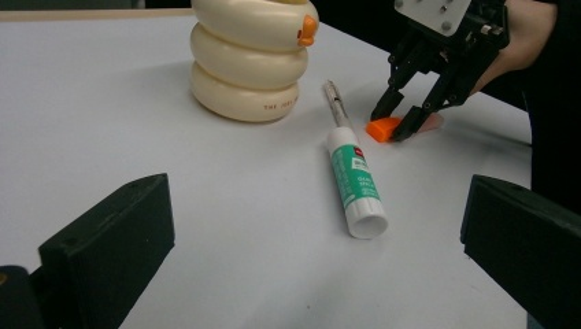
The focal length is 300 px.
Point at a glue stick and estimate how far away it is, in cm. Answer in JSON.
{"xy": [356, 181], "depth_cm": 20.2}
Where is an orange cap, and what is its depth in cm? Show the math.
Position in the image: (382, 128)
Opposite edges: (366, 129), (393, 129)
Size in pixels = 393 - 366 = 27 px
Physical size: about 2.7 cm
Distance from the camera = focal length * physical size / size in pixels = 300 * 2.7 / 27 = 30.0 cm
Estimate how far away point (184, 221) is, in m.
0.175
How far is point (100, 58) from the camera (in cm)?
29.4
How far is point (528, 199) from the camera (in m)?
0.073
